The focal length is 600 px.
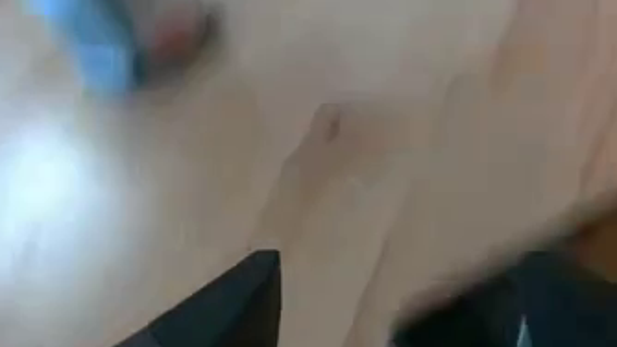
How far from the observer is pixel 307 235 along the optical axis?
20.0 cm

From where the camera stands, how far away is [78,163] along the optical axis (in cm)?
25.9

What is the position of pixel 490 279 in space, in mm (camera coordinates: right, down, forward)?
(52, 31, 169)

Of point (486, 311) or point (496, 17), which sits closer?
point (486, 311)

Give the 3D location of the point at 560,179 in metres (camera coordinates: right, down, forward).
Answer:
(0.081, 0.002, 0.187)

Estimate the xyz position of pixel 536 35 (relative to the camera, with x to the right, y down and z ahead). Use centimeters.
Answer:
(9.1, -5.5, 23.3)

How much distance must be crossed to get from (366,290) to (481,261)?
0.035 metres

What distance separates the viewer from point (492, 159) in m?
0.199

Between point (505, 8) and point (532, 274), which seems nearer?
point (532, 274)

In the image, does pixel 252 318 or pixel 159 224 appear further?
pixel 159 224

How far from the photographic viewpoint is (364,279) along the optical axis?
0.599 feet

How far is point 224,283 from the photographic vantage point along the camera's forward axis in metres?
0.091

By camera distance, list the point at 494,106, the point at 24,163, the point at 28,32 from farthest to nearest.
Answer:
the point at 28,32 → the point at 24,163 → the point at 494,106

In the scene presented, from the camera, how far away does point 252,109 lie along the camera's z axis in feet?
0.821

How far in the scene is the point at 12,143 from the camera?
0.283 metres

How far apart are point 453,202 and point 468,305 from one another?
3.8 centimetres

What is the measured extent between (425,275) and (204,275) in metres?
0.073

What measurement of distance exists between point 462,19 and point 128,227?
0.161 metres

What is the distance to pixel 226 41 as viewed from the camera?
29.2 centimetres

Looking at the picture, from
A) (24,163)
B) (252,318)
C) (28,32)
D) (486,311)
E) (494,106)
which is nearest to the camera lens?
(252,318)

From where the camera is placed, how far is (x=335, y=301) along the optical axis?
18.1 centimetres

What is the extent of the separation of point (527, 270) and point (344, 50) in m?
0.175
